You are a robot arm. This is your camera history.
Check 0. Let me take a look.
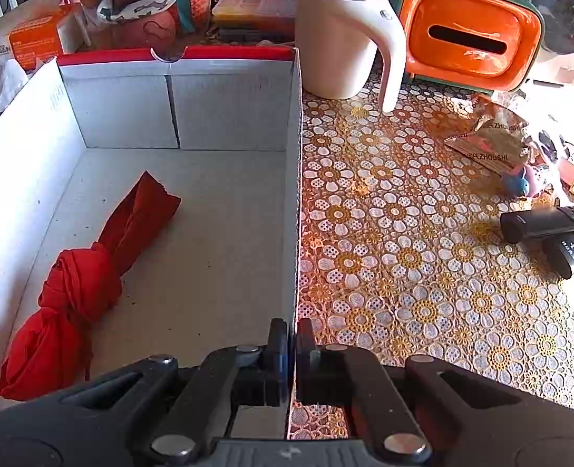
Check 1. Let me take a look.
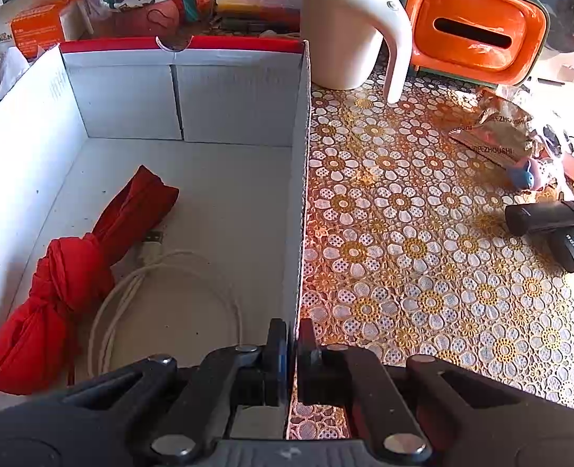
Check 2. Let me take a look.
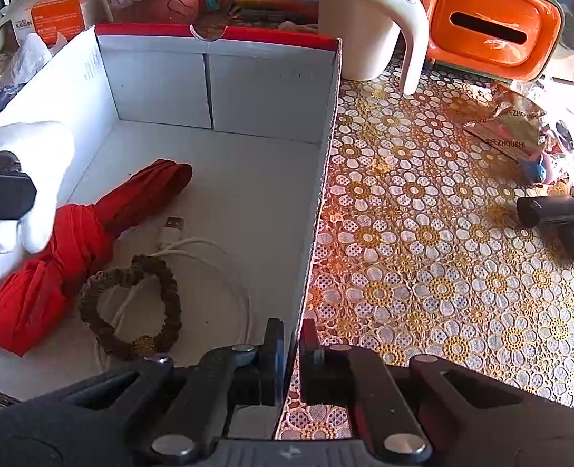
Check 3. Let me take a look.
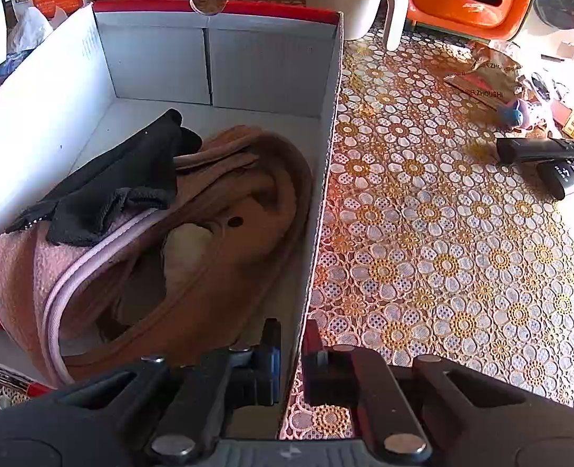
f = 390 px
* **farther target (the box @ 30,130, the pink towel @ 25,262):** the box
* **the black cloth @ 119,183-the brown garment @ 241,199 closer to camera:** the black cloth
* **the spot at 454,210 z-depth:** 0.29 m
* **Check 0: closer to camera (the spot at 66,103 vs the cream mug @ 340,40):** the spot at 66,103
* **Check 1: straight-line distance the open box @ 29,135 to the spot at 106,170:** 0.08 m
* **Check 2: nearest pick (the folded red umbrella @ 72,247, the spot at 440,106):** the folded red umbrella @ 72,247
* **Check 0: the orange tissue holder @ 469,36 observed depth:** 0.38 m
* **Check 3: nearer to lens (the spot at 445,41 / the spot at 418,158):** the spot at 418,158
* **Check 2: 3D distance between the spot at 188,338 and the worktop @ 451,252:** 0.20 m
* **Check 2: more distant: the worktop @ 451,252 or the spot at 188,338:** the worktop @ 451,252
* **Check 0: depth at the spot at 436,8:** 0.36 m
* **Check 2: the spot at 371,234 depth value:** 0.29 m
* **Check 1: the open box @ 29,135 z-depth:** 0.24 m
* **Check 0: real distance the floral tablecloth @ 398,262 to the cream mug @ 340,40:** 0.22 m
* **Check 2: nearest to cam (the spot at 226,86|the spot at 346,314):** the spot at 346,314
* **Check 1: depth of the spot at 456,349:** 0.24 m
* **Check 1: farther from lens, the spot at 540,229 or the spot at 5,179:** the spot at 540,229
